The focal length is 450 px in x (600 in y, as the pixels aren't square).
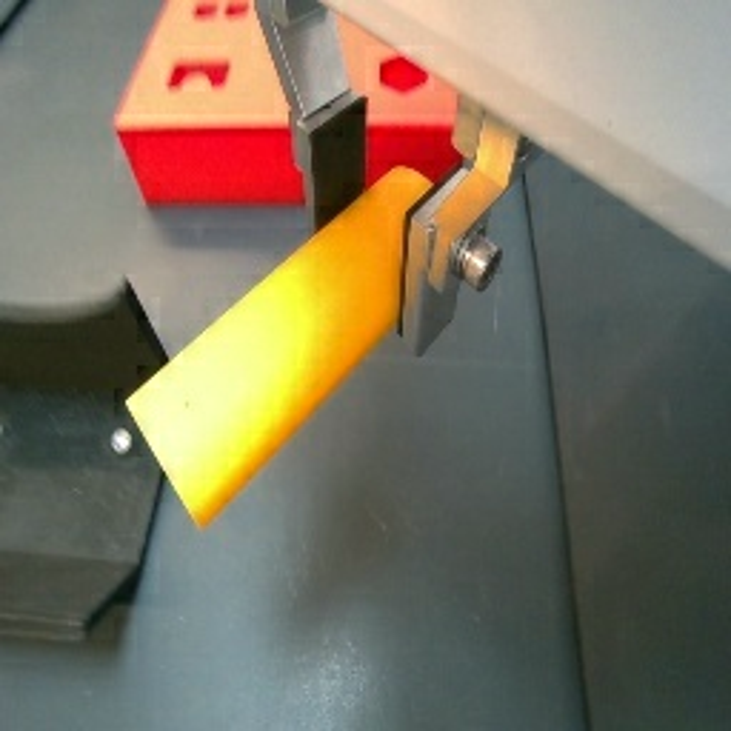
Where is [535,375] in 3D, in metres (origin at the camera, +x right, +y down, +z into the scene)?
(0.103, 0.004, 0.256)

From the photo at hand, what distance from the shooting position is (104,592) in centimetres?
19.2

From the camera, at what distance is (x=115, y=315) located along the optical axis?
0.20 m

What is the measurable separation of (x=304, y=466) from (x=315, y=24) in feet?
0.52

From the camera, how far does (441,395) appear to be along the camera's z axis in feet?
0.83

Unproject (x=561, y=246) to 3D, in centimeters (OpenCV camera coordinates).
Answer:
(12.4, -5.4, 27.0)

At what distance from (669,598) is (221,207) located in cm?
30.9

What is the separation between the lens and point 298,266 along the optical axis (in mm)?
136

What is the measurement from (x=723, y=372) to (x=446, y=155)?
176 mm

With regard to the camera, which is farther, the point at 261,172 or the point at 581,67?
the point at 261,172

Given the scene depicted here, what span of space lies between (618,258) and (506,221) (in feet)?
0.28

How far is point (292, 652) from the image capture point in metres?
0.20

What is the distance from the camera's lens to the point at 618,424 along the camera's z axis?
20.8 cm

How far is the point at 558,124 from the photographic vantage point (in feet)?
0.21

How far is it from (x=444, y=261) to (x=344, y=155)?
0.05 meters

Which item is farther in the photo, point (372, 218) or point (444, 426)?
point (444, 426)

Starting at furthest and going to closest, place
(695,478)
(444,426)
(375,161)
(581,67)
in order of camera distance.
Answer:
1. (375,161)
2. (444,426)
3. (695,478)
4. (581,67)

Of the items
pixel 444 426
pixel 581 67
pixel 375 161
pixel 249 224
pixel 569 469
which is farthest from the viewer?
pixel 249 224

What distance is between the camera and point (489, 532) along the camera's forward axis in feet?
0.72

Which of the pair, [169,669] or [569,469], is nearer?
[169,669]

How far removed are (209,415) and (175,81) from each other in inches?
10.68

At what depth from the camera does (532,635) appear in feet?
0.66

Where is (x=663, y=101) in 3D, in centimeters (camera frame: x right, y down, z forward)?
(3.8, -2.5, 5.5)
